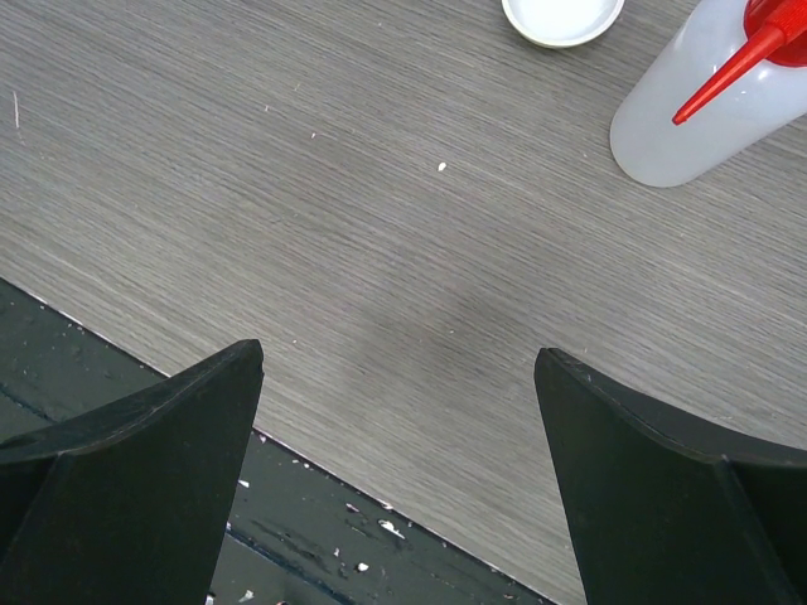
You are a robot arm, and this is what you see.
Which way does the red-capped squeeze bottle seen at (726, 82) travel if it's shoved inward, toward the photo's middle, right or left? left
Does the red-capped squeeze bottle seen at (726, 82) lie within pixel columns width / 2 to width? yes
